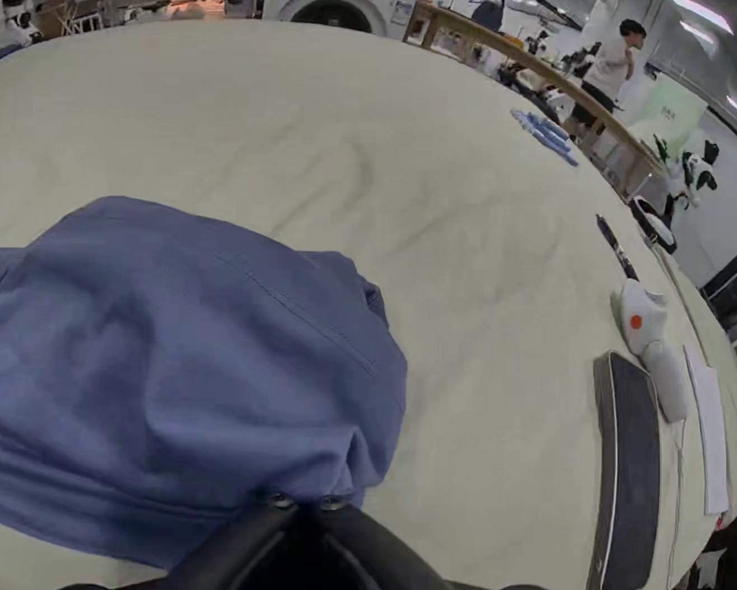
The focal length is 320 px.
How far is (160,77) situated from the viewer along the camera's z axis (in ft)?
0.868

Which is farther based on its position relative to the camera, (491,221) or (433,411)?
(491,221)

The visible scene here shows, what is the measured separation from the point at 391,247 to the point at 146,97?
0.289 meters

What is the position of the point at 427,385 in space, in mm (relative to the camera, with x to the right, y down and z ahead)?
(29, 42, 147)

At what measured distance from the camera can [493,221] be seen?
24.7 cm

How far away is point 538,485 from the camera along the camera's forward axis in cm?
13.6

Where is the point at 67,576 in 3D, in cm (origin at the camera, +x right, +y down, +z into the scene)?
(-11.3, 10.8, 4.8)

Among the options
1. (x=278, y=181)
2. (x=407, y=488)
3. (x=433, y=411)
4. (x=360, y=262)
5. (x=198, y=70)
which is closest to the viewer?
(x=407, y=488)

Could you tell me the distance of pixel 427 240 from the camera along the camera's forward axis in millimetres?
205

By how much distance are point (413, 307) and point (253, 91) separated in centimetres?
27.6

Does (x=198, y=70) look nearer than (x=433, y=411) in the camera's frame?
No

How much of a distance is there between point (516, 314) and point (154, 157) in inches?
10.56

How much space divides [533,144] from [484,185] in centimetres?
29.8

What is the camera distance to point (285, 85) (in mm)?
299

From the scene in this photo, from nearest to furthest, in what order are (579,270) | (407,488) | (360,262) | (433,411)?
(407,488)
(433,411)
(360,262)
(579,270)

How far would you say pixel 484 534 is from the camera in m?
0.114

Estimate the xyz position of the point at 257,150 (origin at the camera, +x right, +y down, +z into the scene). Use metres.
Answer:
(-0.076, -0.108, 0.211)

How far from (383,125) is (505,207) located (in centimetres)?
13.6

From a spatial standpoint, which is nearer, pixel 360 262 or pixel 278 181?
pixel 360 262

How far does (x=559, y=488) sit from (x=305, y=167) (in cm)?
25.6

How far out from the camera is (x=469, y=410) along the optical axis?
0.147 meters

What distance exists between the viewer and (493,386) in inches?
6.27

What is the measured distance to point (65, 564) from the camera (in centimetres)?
5.1
